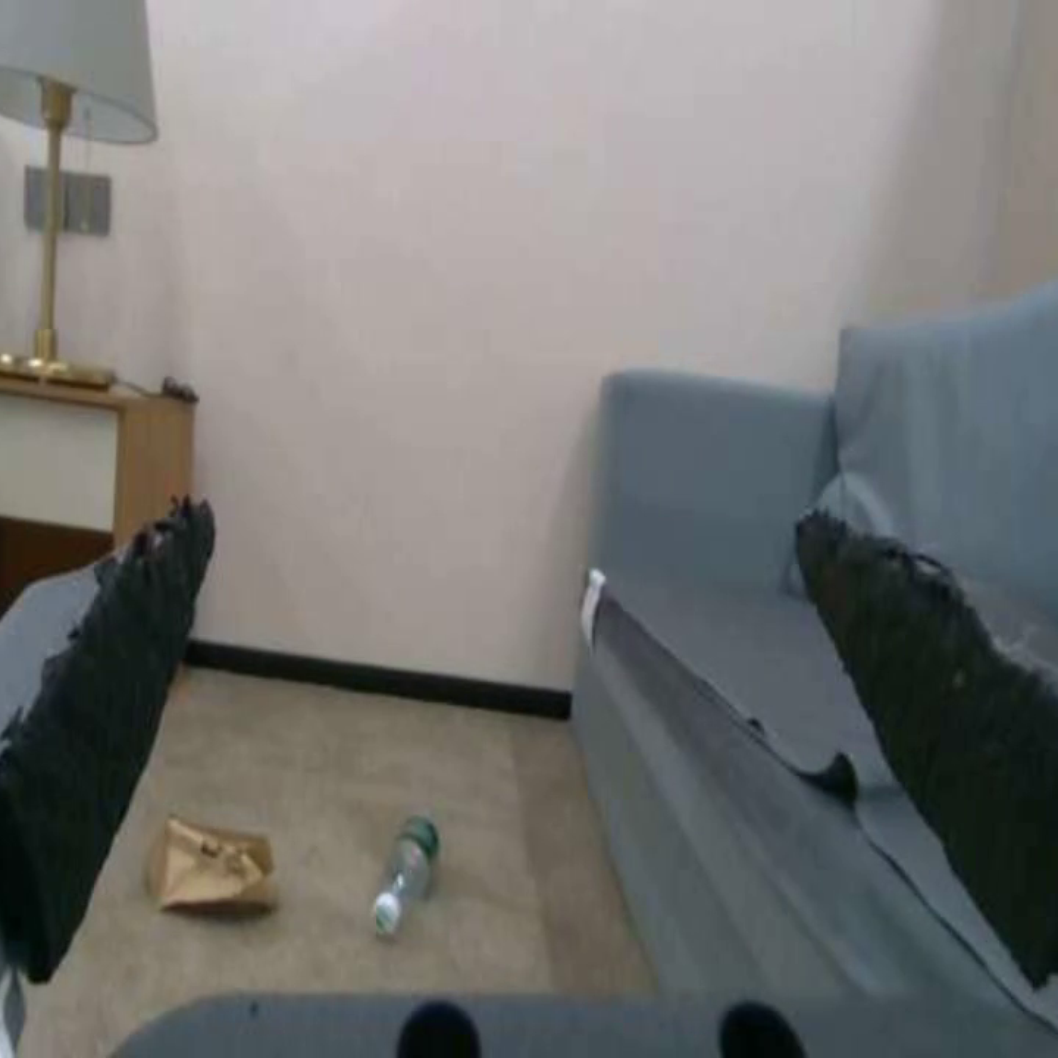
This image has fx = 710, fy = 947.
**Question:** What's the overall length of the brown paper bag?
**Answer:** About 16 cm, I think.

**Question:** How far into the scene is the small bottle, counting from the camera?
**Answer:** Estimated at 92 cm.

